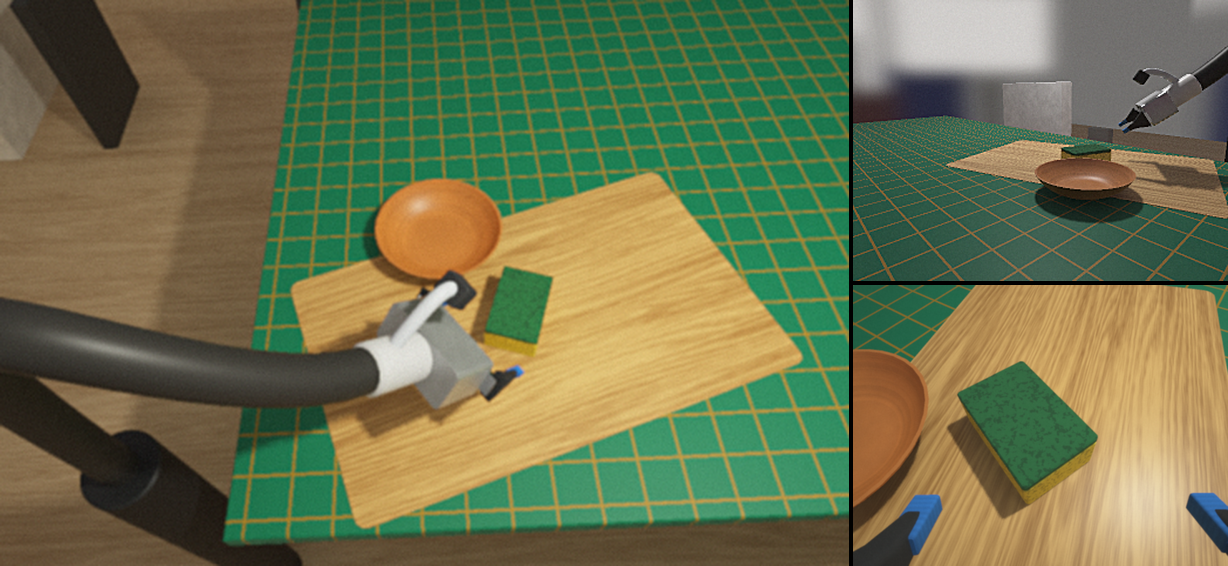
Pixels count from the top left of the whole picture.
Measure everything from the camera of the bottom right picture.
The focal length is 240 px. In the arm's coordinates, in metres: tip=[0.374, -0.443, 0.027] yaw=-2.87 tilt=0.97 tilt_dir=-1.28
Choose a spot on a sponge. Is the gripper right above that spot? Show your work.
Sponge: at (1028, 429)
Where the gripper would land if it went straight down: (1057, 533)
Gap right in the image ≈ -0.019 m
Gap up in the image ≈ 0.065 m
Image right, in the arm's axes = (cos(yaw), sin(yaw)) = (cos(-2.87), sin(-2.87)) = (-0.963, -0.268)
Image up, in the arm's axes = (-sin(yaw), cos(yaw)) = (0.268, -0.963)
Move = gap right × image right + gap up × image up = -0.019 × (-0.963, -0.268) + 0.065 × (0.268, -0.963) = (0.036, -0.058) m
Target = tip + move = (0.374, -0.443) + (0.036, -0.058) = (0.410, -0.501) m
Length of the move = √(0.036² + (-0.058)²) = 0.068 m
Lined up (within 0.02 m)? 0.068 ≥ 0.02, so no
